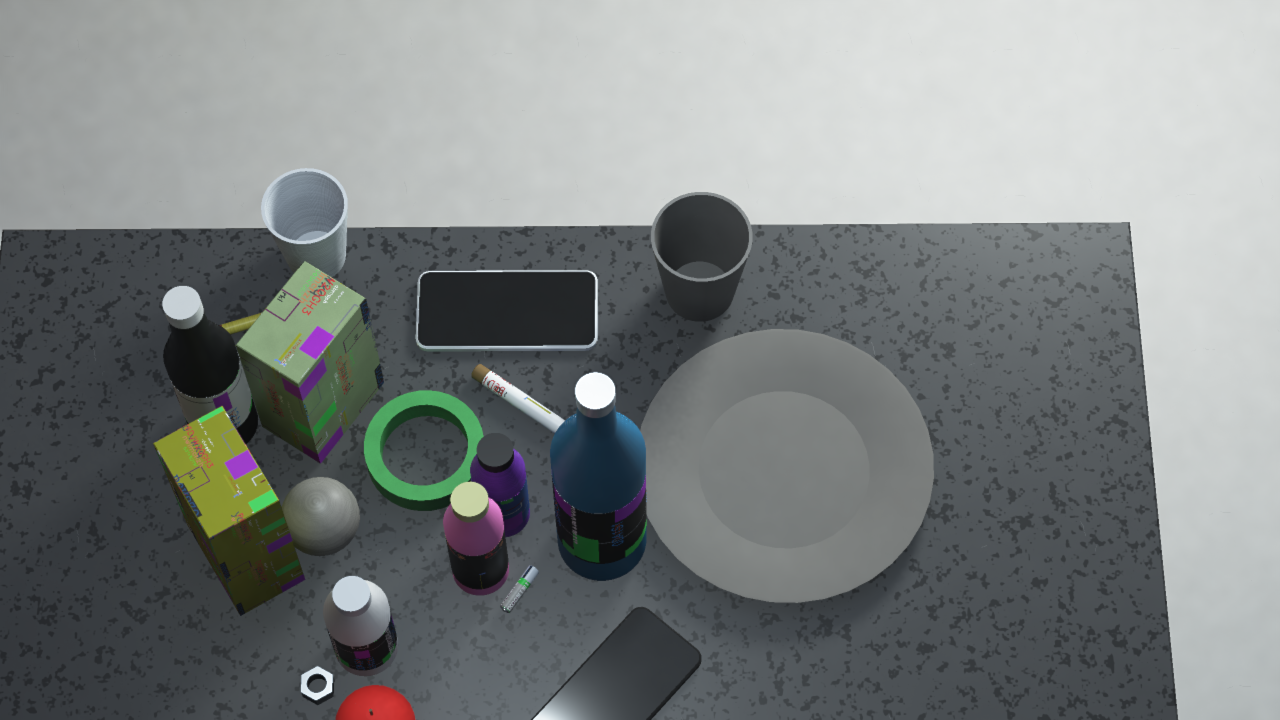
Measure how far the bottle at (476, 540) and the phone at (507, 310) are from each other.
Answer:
~0.9 feet
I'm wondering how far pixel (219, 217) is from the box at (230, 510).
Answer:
~3.5 feet
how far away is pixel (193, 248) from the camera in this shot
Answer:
~7.8 feet
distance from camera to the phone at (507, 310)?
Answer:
~7.7 feet
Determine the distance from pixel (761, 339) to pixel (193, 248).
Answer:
~1.7 feet
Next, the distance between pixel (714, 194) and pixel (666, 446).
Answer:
~0.7 feet
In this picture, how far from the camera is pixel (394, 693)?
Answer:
~7.0 feet
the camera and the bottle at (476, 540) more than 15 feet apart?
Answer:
no
